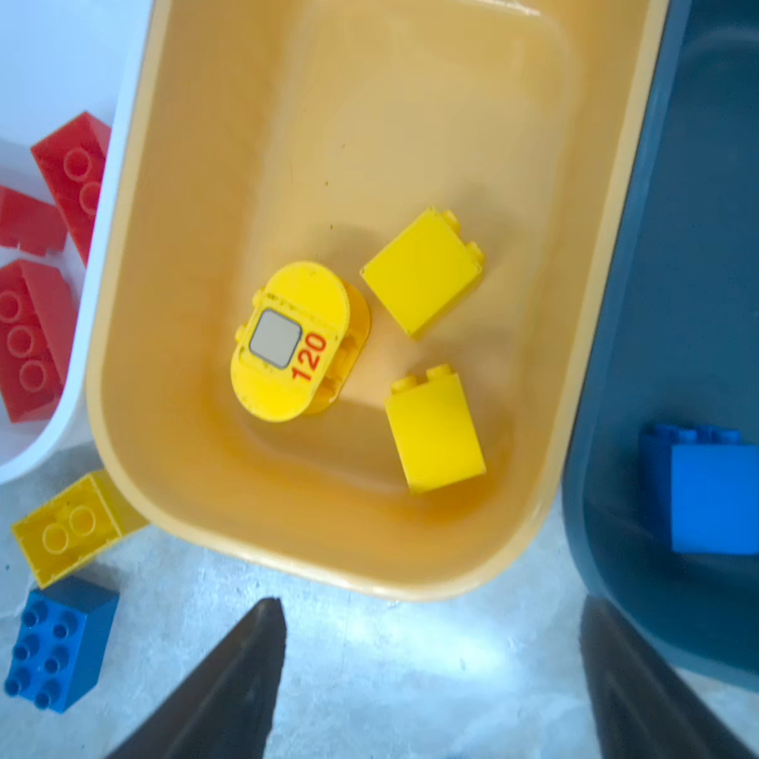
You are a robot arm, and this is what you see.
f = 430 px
> To approach the blue lego at (698, 465) from the side facing the yellow lego at (424, 272), do I come in from the right or left, in the camera view? Format: JSON
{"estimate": "left"}
> Suppose you stand behind the camera facing the same way. Which shoulder, left or right, is the blue lego at (698, 465) farther from? Format: JSON
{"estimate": "left"}
> Treating the image as a 2D array with row 0 at the bottom, is the blue lego at (698, 465) in a higher-numbered row than the yellow lego at (424, 272)? Format: JSON
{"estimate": "no"}
